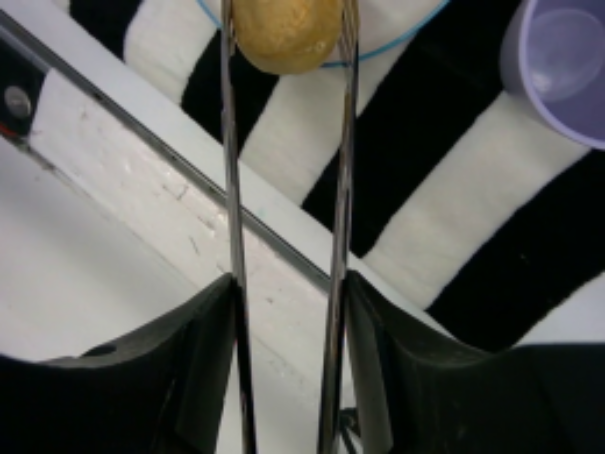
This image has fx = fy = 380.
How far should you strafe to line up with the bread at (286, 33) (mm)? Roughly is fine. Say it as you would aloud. left two millimetres
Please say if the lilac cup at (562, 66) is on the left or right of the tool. right
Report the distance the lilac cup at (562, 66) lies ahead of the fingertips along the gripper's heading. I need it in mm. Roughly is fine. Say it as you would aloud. one hundred seventeen millimetres
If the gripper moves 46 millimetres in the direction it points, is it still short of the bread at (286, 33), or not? yep
